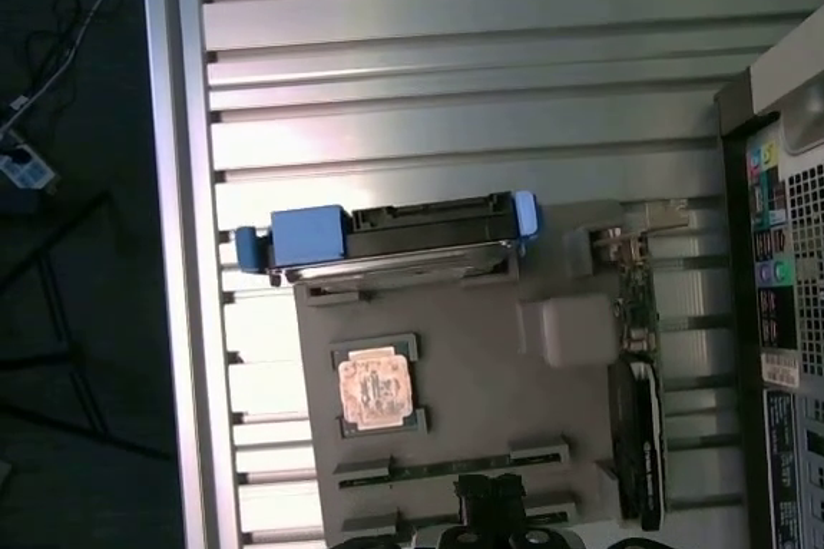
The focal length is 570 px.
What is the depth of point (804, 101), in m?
0.294
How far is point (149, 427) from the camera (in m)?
1.196
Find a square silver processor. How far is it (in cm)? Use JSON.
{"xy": [374, 377], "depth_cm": 34.8}
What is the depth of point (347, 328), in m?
0.362
